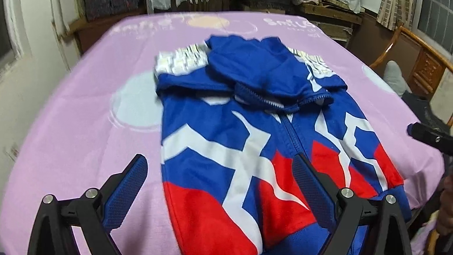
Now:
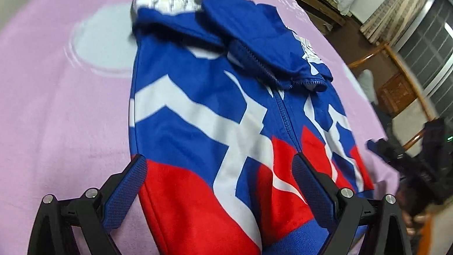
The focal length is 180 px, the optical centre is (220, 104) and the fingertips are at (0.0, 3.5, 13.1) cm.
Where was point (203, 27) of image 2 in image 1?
[211, 78]
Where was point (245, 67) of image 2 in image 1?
[249, 104]
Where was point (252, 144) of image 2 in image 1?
[254, 165]
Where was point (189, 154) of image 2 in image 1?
[205, 179]
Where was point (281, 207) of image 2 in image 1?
[281, 213]
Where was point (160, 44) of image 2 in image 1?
[180, 100]
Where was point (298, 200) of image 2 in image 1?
[299, 207]
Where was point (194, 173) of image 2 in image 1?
[207, 192]
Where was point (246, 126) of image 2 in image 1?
[248, 151]
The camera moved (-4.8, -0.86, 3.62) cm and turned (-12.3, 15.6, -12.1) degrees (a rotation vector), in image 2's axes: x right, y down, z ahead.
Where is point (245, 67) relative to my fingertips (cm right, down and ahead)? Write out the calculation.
Match in image 1: (249, 104)
Lens distortion: small
Without the rotation = (249, 104) rotated by (12.3, -15.6, 12.1) degrees = (203, 66)
Parallax in x = 203 - 245 = -42 px
Pixels from centre = 203 - 220 = -17 px
Depth = (focal length · move right - pixels from centre · move ahead) / parallax = (180 · (-4.8) - (-17) · 3.62) / (-42) = (-864 - (-61.54)) / (-42) = -802.46 / (-42) = 19.1 cm
Right of the camera = (x - centre x) · depth / focal length = (245 - 220) · 19.1 / 180 = 2.7 cm
Down from the camera = (y - centre y) · depth / focal length = (67 - 104) · 19.1 / 180 = -3.9 cm
Offset = (right, down, depth) - fingertips = (2.7, -3.9, 19.1) - (0.0, 3.5, 13.1) = (2.7, -7.4, 6.0) cm
Would the fingertips close on that exact spot? no
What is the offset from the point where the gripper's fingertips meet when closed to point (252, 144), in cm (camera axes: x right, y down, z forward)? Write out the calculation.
Match in image 1: (254, 165)
Lens distortion: small
Without the rotation = (254, 165) rotated by (12.3, -15.6, 12.1) degrees = (195, 124)
Parallax in x = 195 - 252 = -57 px
Pixels from centre = 195 - 220 = -25 px
Depth = (focal length · move right - pixels from centre · move ahead) / parallax = (180 · (-4.8) - (-25) · 3.62) / (-57) = (-864 - (-90.5)) / (-57) = -773.5 / (-57) = 13.6 cm
Right of the camera = (x - centre x) · depth / focal length = (252 - 220) · 13.6 / 180 = 2.4 cm
Down from the camera = (y - centre y) · depth / focal length = (144 - 104) · 13.6 / 180 = 3.0 cm
Offset = (right, down, depth) - fingertips = (2.4, 3.0, 13.6) - (0.0, 3.5, 13.1) = (2.4, -0.5, 0.5) cm
Would the fingertips close on that exact spot? maybe
